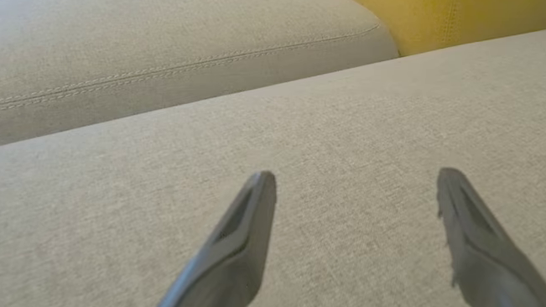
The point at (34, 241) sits 7.5 inches from the camera.
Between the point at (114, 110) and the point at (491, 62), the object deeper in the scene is the point at (114, 110).
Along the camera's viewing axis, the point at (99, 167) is 9.3 inches out.
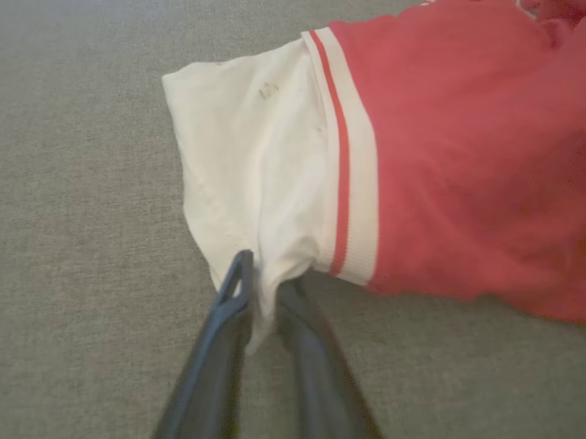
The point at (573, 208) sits 3.9 inches from the camera.
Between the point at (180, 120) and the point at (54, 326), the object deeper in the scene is the point at (180, 120).
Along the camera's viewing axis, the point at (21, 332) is 4.0 inches out.
